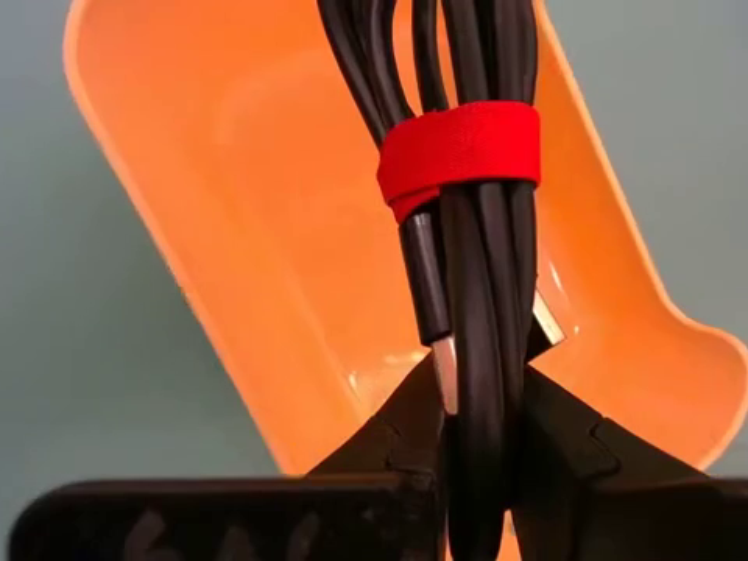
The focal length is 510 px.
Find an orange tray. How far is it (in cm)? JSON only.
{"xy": [208, 84], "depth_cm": 18.7}
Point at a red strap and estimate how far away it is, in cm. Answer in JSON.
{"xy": [471, 142], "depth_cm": 7.9}
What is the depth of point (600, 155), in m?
0.18
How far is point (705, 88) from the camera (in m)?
0.25
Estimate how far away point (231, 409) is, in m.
0.21
